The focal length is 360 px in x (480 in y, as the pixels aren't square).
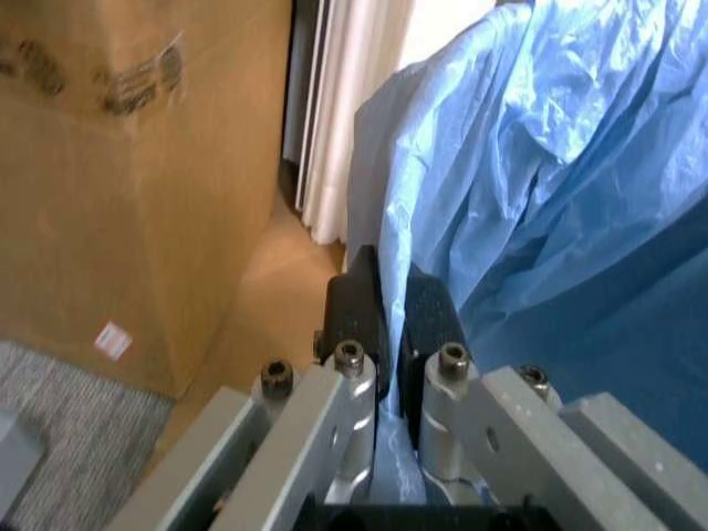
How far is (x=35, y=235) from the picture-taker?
332 mm

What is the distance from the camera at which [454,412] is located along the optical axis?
86mm

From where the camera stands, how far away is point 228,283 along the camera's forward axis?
0.51m

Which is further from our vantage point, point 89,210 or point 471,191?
point 89,210

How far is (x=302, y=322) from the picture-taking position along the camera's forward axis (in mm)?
566

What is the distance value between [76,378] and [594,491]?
21.61 inches

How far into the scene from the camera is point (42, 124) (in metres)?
0.27

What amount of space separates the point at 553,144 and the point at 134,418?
0.48 metres

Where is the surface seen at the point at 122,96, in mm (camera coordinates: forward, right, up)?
(248, -158, 89)

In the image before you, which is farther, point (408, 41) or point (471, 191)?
point (408, 41)

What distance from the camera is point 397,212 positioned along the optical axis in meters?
0.10

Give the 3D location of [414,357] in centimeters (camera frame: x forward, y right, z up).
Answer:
(9.5, 1.7, -1.8)

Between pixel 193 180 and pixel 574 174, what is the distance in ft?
1.06

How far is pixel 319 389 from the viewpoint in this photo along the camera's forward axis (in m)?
0.08

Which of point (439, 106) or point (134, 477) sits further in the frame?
point (134, 477)

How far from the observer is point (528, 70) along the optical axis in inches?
5.65

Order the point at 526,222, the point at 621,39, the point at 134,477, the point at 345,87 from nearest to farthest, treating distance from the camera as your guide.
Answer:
the point at 621,39 < the point at 526,222 < the point at 134,477 < the point at 345,87

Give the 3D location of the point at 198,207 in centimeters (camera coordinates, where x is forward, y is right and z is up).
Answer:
(37.8, -16.0, 4.8)

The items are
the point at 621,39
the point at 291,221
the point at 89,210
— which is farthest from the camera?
the point at 291,221

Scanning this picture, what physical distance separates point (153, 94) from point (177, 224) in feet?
0.34

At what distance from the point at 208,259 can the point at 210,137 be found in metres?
0.12

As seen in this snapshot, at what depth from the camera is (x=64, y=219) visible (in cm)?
31.4

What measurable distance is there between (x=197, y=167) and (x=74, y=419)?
10.93 inches
